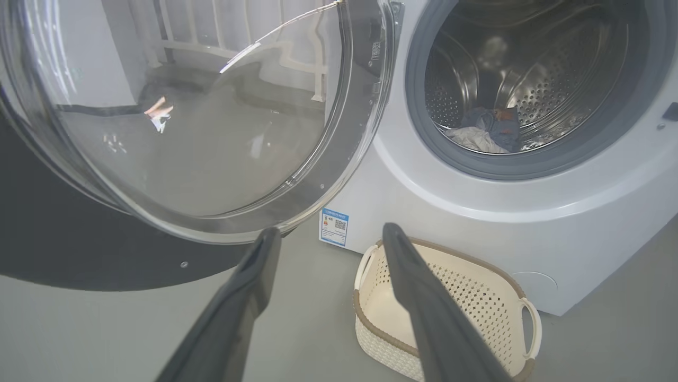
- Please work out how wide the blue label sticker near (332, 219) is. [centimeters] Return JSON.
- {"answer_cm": 7}
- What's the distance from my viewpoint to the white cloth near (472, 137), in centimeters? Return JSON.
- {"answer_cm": 56}
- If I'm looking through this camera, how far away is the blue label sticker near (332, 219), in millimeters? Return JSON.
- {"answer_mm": 603}
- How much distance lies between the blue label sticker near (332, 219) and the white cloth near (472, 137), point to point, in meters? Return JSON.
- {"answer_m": 0.36}
